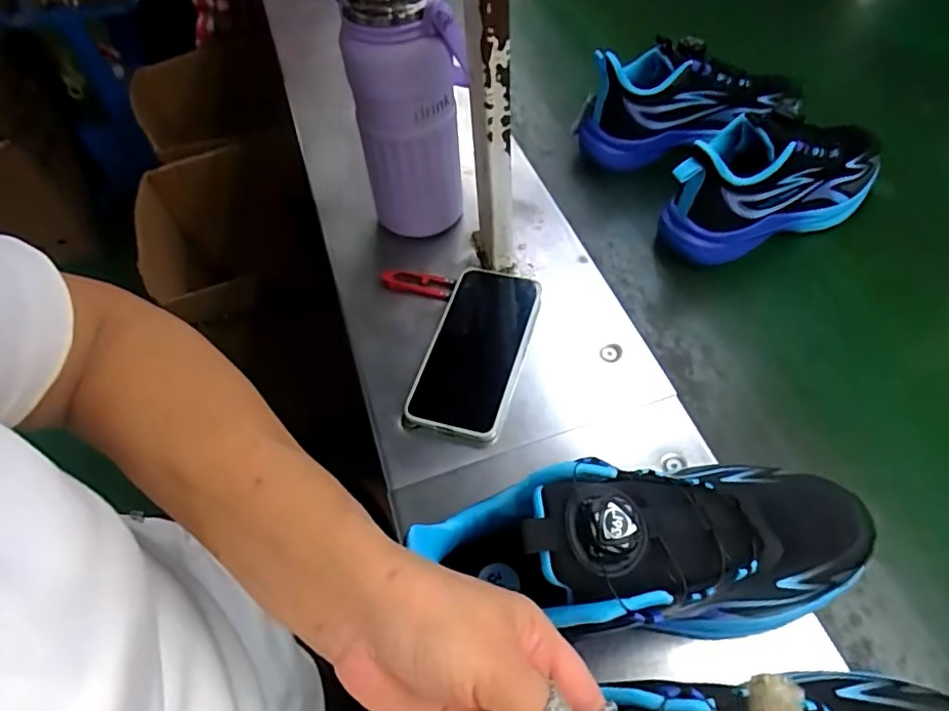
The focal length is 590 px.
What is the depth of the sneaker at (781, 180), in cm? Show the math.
Edge pixels: (658, 220), (880, 146)
True size across the view: about 21.6 cm
Apparent size = sqrt((880 - 658)^2 + (220 - 146)^2) = 234 px
Depth = focal length * true size / apparent size = 590 * 21.6 / 234 = 54.5 cm
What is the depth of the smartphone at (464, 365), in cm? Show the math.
Edge pixels: (502, 272), (448, 434)
True size across the view: about 14.2 cm
Apparent size = sqrt((502 - 448)^2 + (434 - 272)^2) = 171 px
Depth = focal length * true size / apparent size = 590 * 14.2 / 171 = 49.0 cm
